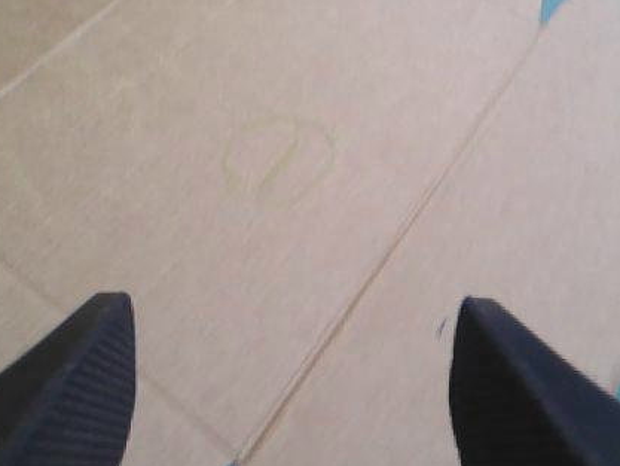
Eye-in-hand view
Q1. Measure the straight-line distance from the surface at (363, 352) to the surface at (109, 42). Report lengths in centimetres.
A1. 20 centimetres

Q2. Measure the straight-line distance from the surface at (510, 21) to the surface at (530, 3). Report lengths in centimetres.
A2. 2 centimetres

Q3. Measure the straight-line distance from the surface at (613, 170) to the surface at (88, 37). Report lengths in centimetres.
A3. 26 centimetres

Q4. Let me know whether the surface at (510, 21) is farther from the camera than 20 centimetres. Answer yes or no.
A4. yes

